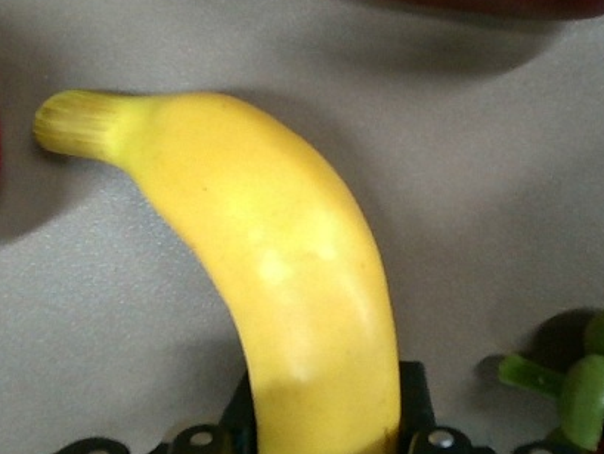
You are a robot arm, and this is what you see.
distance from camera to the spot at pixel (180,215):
13 centimeters
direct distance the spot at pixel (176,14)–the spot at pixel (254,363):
10 centimeters
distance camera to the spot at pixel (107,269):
17 centimeters
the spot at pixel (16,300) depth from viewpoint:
17 centimeters
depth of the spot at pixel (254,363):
13 centimeters
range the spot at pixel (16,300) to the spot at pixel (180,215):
7 centimeters
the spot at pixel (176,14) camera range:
16 centimeters
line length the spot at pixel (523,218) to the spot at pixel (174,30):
11 centimeters
